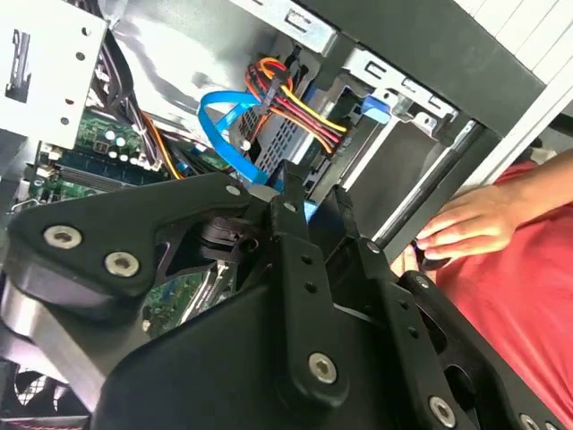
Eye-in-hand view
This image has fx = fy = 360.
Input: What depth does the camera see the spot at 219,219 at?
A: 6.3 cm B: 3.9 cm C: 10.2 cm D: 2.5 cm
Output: C
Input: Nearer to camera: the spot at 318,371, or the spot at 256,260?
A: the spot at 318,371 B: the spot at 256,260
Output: A
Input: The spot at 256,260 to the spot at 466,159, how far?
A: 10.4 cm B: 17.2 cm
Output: B
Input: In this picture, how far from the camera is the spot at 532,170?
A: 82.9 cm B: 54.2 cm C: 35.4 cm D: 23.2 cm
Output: B
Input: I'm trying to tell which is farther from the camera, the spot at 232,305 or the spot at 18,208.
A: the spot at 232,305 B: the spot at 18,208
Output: B
